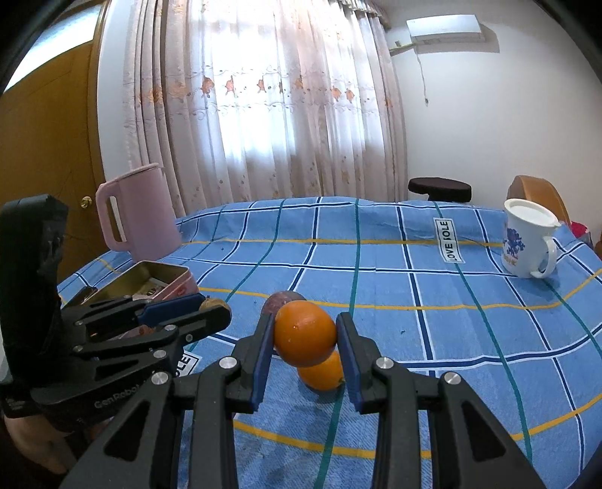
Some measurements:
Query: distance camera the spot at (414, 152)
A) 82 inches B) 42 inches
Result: A)
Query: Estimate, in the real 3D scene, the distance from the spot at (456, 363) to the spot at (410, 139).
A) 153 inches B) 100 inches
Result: B)
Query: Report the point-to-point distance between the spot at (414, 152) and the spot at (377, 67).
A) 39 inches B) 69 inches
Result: A)
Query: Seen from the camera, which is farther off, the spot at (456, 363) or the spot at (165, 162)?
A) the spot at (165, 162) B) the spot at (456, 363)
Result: A)
